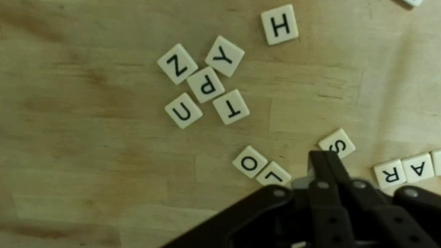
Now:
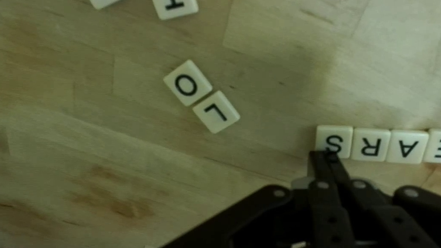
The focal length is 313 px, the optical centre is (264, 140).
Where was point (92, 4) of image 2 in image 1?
[179, 126]
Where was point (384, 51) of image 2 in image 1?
[382, 107]
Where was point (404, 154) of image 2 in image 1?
[418, 174]
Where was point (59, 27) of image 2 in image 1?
[156, 145]
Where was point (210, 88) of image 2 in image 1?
[266, 161]
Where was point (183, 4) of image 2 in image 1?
[240, 112]
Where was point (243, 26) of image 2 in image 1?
[281, 115]
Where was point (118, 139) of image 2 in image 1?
[202, 215]
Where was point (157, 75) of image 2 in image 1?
[227, 161]
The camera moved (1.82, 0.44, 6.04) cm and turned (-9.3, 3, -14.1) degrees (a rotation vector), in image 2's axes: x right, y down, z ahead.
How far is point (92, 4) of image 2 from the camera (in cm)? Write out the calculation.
Match in image 1: (179, 126)
Lens distortion: small
Without the rotation = (179, 126) rotated by (9.3, -3, 14.1) degrees = (171, 51)
Disparity in x = 171 - 92 = 79 px
Pixels from centre = 171 - 264 = -93 px
Depth = (focal length * move right - pixels from centre * move ahead) / disparity = (313 * 1.82 - (-93) * 6.04) / 79 = (569.66 - (-561.72)) / 79 = 1131.38 / 79 = 14.3 cm
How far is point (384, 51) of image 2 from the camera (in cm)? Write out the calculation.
Match in image 1: (382, 107)
Lens distortion: small
Without the rotation = (382, 107) rotated by (9.3, -3, 14.1) degrees = (377, 84)
Disparity in y = 84 - 51 = 33 px
Pixels from centre = 84 - 140 = -56 px
Depth = (focal length * move down - pixels from centre * move ahead) / disparity = (313 * 0.44 - (-56) * 6.04) / 33 = (137.72 - (-338.24)) / 33 = 475.96 / 33 = 14.4 cm
